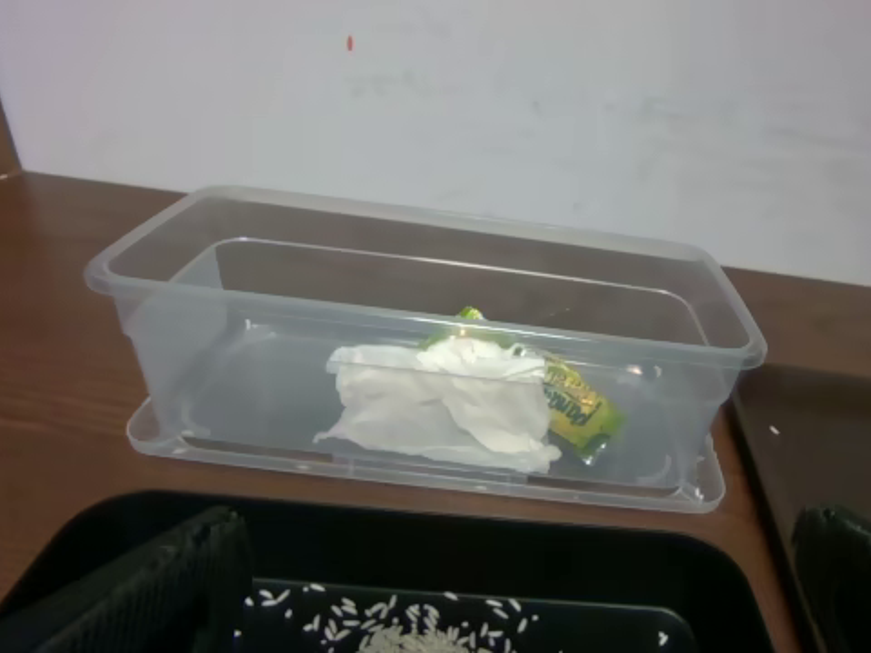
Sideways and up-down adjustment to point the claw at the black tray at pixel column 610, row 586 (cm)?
Right: 4.1 cm and down: 14.8 cm
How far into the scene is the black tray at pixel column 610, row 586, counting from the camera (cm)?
26.3 cm
